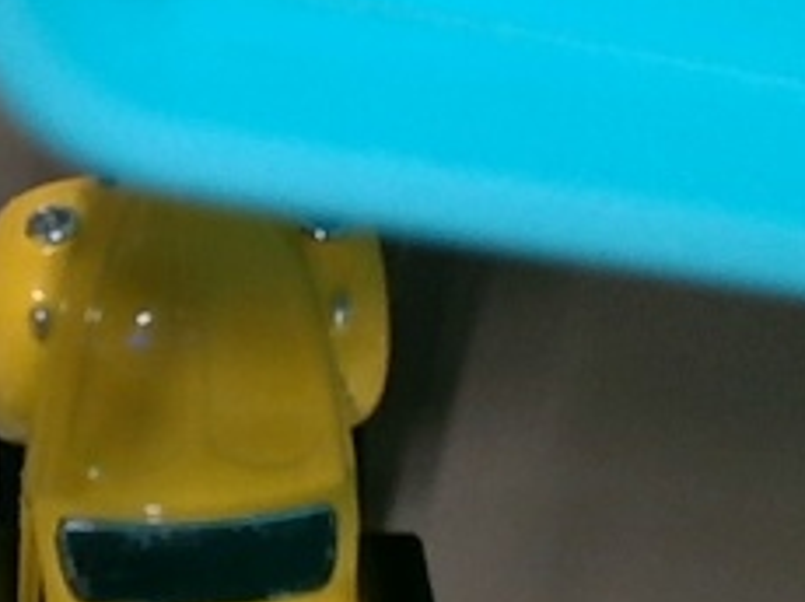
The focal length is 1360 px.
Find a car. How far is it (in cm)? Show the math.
Pixel: (183, 355)
Opposite edges: (19, 565), (355, 565)
Span in the image = 355 − 19 = 336 px
Physical span ≈ 3.5 cm
Distance from the camera = focal length × physical span ÷ span in the image = 1360 × 3.5 ÷ 336 = 14.2 cm
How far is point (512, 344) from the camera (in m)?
0.192
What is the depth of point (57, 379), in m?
0.146
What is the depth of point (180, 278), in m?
0.151
